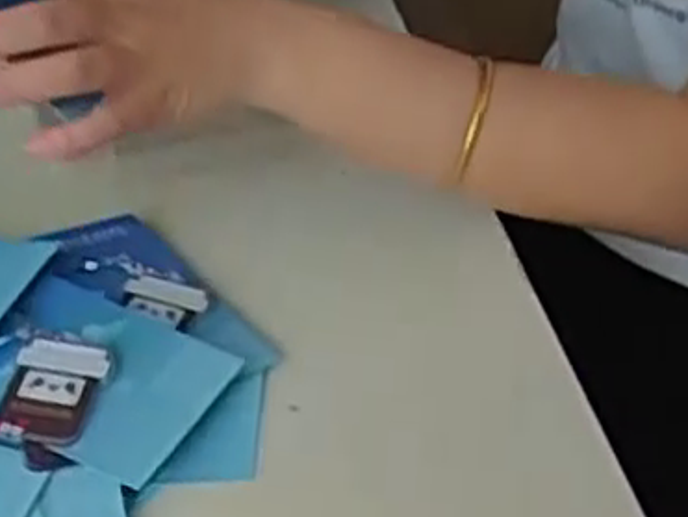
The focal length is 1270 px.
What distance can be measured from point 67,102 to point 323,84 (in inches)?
5.30

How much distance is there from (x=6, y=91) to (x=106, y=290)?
4.29 inches

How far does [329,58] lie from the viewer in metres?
0.60

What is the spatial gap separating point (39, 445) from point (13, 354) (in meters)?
0.05

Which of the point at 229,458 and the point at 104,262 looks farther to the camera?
the point at 104,262

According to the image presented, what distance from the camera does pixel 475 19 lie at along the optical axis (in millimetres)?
1006

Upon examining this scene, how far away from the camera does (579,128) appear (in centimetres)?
62.2

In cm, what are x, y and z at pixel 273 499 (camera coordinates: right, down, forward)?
(-2.8, 9.7, 51.1)

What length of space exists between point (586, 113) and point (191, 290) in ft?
0.69

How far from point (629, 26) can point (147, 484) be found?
413mm

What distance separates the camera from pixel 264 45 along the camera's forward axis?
1.945 feet

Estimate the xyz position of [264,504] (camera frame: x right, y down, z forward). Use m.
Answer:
(-0.032, 0.098, 0.507)

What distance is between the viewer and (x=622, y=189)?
2.090 feet

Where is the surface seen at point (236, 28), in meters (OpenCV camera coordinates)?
(-0.049, -0.105, 0.587)

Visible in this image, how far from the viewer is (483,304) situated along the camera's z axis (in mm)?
624

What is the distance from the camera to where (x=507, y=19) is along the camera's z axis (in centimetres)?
102.0

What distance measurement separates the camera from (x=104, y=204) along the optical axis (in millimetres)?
665

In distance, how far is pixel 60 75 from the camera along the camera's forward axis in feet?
1.69
